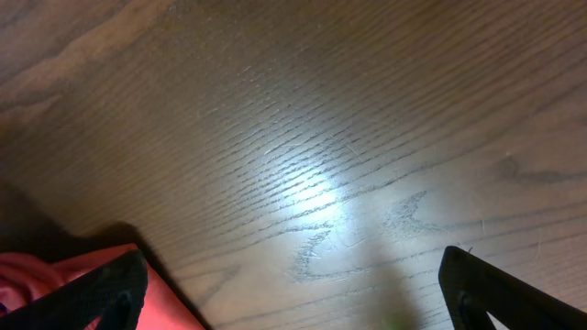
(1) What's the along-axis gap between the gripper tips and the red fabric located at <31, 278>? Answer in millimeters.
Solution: That'd be 94 mm.
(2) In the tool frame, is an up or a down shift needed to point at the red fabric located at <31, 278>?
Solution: Move the gripper down.
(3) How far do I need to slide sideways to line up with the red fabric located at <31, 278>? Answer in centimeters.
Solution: Estimate: 19.7 cm to the left.
